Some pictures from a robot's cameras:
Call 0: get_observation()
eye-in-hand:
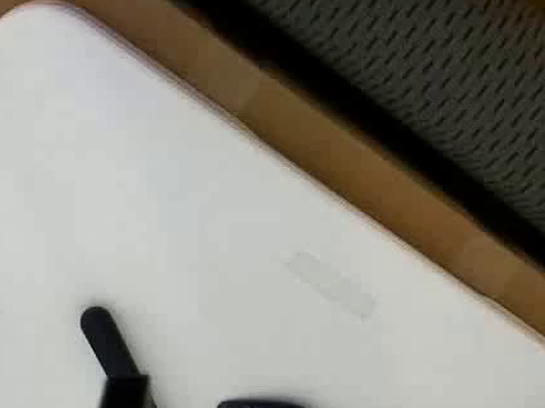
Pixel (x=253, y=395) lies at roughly 72.3 cm from the camera.
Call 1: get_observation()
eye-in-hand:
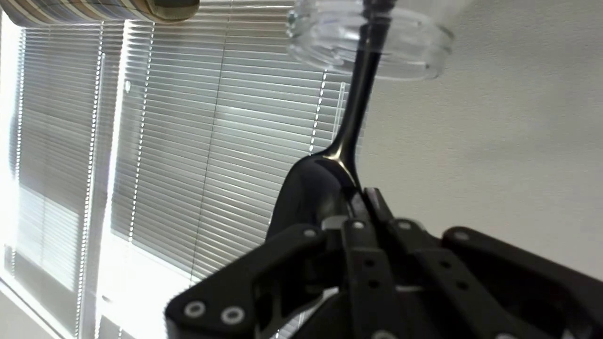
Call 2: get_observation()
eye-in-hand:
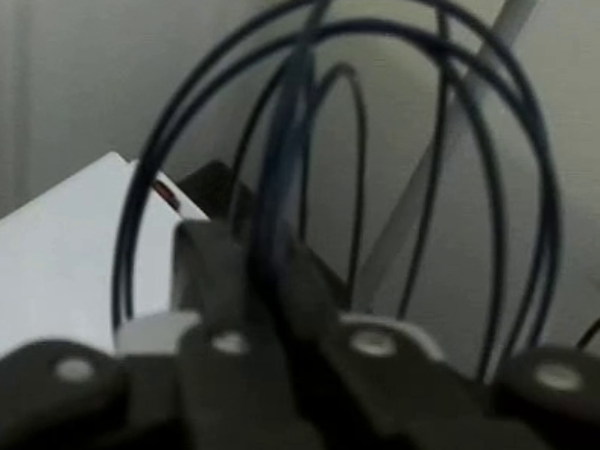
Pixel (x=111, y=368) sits 12.1 cm from the camera.
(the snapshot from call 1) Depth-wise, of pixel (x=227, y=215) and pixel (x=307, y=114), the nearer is pixel (x=307, y=114).
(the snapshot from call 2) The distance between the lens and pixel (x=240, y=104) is 131.9 cm.
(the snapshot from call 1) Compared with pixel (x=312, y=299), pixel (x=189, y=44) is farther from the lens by 103.8 cm.
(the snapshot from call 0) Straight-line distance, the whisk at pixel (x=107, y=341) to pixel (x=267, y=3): 28.0 cm.
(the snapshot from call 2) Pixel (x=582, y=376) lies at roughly 13.0 cm from the camera.
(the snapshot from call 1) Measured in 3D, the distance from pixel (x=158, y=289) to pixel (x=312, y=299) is 140.1 cm.
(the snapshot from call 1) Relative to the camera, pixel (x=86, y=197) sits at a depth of 155.1 cm.
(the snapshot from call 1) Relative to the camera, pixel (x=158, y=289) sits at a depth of 133.9 cm.
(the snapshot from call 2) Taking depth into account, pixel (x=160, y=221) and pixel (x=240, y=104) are 67.5 cm apart.
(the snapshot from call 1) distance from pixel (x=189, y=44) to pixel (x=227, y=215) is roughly 59.0 cm
